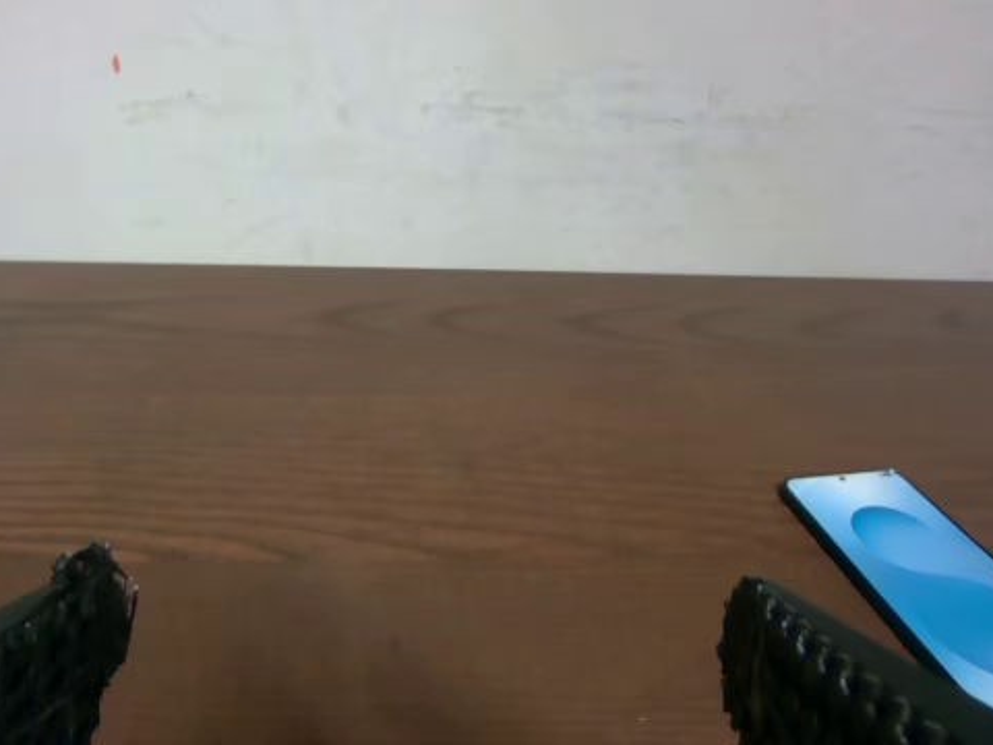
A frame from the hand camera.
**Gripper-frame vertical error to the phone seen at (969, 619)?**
down: 6 inches

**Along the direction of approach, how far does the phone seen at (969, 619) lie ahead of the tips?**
approximately 6 inches

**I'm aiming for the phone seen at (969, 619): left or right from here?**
right

